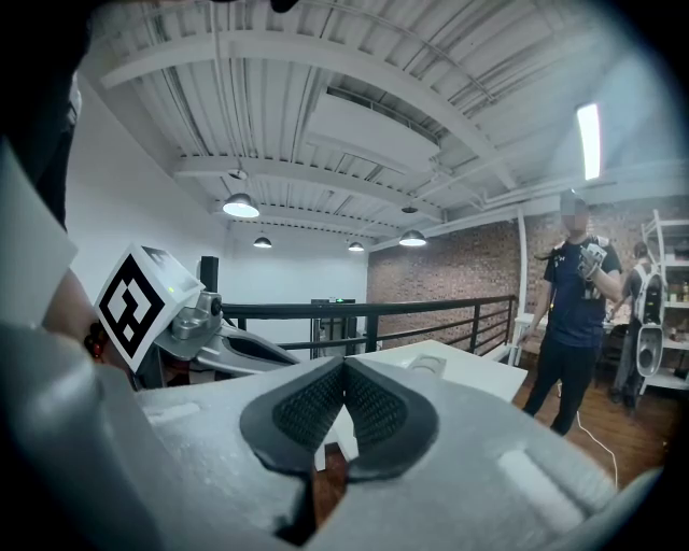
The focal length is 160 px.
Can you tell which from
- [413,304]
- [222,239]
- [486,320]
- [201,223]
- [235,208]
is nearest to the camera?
[413,304]

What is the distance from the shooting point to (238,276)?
4.932 meters

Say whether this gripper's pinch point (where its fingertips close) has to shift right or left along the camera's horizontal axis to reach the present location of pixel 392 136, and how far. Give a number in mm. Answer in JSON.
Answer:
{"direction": "right", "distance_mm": 501}

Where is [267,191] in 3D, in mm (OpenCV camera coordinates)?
(-1753, -1952, 3167)

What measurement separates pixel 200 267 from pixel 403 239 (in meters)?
3.168

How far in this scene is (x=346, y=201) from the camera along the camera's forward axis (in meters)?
3.697

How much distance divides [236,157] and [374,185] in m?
2.377

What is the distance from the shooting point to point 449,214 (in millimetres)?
3632

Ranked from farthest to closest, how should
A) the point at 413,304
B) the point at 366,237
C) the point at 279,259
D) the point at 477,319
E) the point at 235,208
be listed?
1. the point at 366,237
2. the point at 279,259
3. the point at 235,208
4. the point at 477,319
5. the point at 413,304

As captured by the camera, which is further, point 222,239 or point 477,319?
point 222,239

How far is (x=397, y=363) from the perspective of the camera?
67.3cm

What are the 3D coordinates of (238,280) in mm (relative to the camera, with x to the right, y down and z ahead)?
(-3650, 63, 4933)

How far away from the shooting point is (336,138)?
57.66 inches

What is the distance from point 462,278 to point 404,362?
3.430 metres

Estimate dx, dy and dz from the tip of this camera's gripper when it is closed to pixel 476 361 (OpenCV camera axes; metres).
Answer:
(0.644, 0.352, 0.514)

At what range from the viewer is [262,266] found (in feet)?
17.150

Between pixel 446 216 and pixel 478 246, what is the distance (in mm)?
1266

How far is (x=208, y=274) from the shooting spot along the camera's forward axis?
57.63 inches

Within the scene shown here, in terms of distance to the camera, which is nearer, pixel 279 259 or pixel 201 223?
pixel 201 223

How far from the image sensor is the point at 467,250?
3088mm

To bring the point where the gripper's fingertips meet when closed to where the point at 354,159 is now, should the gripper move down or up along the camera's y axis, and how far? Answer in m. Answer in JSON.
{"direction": "up", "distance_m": 1.910}

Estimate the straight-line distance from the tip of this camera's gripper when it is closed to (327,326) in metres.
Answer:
8.507

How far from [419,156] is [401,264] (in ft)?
12.736

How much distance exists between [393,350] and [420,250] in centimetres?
432.7

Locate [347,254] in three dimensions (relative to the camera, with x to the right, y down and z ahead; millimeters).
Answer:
(39, -945, 6360)

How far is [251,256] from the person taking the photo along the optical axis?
5081 mm
